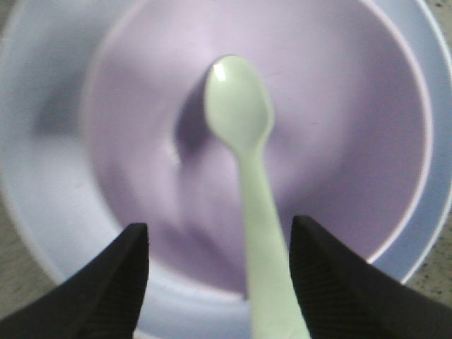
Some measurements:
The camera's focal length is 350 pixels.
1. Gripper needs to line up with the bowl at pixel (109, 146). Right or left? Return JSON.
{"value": "left"}
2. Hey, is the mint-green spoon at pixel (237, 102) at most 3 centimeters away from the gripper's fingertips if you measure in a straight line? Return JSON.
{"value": false}
